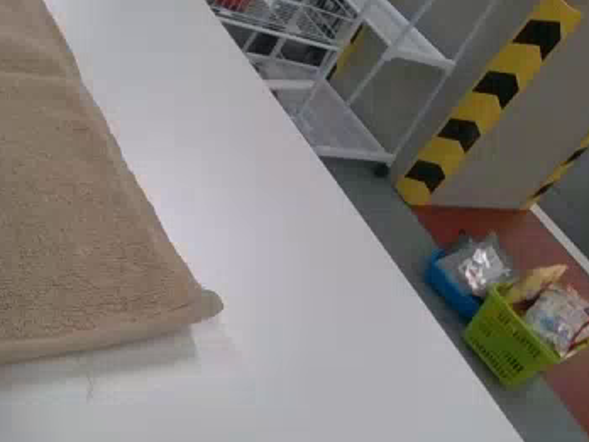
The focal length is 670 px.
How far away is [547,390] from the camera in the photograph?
78.51 inches

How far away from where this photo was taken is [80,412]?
24.0 centimetres

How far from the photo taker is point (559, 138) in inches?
101.18

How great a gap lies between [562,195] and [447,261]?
5.049 ft

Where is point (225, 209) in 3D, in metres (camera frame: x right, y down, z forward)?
(-0.040, -0.007, 0.382)

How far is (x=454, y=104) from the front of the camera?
2.273 metres

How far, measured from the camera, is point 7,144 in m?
0.326

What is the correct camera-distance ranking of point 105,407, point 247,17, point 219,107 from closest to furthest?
1. point 105,407
2. point 219,107
3. point 247,17

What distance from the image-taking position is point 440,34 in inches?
88.40

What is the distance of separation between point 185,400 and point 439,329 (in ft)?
0.605

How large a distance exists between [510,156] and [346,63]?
2.253 feet

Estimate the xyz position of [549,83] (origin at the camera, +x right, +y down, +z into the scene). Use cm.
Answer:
(82.3, -44.6, 225.5)

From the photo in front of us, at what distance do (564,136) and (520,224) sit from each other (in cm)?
41.8

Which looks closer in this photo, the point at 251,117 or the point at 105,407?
the point at 105,407

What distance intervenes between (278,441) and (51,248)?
131mm

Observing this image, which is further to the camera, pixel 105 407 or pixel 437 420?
pixel 437 420

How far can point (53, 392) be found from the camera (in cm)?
24.0

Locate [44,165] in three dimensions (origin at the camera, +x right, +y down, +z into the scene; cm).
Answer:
(-12.7, -2.8, 33.0)

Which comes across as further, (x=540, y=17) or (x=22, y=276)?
(x=540, y=17)

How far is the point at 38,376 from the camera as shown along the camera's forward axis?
0.242m

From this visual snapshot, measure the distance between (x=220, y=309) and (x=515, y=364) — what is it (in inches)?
66.46

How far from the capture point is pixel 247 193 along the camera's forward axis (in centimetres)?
40.5

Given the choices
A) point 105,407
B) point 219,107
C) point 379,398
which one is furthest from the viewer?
point 219,107
